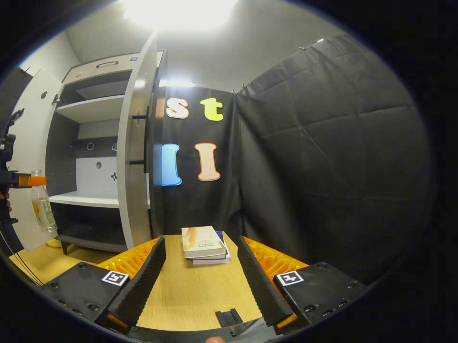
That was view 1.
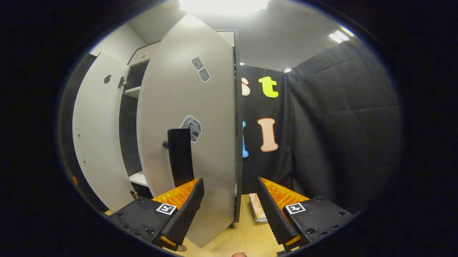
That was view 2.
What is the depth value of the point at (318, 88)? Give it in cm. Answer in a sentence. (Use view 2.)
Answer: It's 61.6 centimetres away.
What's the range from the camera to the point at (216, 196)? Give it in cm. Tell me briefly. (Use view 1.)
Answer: Looks like 110.6 centimetres.
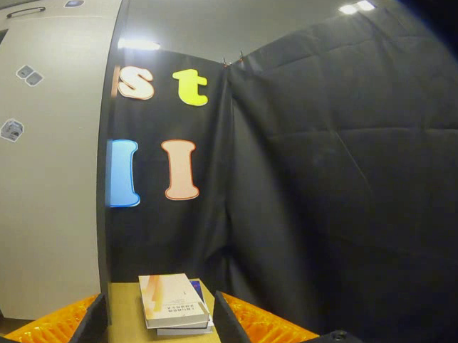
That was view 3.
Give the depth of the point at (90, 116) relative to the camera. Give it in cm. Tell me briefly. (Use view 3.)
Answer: Somewhere near 29.2 centimetres.
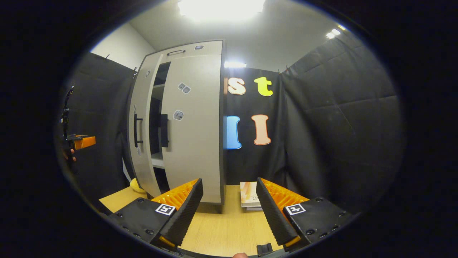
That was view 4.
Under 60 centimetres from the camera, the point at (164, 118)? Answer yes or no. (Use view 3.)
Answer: No
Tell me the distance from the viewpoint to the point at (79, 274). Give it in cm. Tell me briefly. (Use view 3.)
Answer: 27.1 centimetres from the camera.
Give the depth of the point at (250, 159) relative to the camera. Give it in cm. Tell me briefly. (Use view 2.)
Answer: Looks like 85.5 centimetres.
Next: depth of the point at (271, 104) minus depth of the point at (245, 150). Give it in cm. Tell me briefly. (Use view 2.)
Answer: 12.7 centimetres more distance.
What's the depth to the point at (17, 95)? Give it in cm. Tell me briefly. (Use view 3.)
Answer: Roughly 22.7 centimetres from the viewpoint.
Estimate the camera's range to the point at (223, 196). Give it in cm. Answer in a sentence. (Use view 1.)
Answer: That's 113.4 centimetres.
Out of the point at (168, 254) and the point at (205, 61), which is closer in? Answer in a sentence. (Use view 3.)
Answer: Pretty sure it's the point at (168, 254).
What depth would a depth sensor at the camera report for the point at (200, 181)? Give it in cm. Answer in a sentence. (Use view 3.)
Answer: I'd say 110.2 centimetres.
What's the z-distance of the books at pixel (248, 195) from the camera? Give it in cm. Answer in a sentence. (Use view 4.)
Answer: The depth is 57.9 centimetres.
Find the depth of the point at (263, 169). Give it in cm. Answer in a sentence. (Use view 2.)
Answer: I'd say 89.1 centimetres.
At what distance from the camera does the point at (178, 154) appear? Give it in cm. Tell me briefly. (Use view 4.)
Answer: Maybe 36.5 centimetres.
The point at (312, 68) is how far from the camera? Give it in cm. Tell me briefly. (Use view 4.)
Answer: 58.2 centimetres or so.
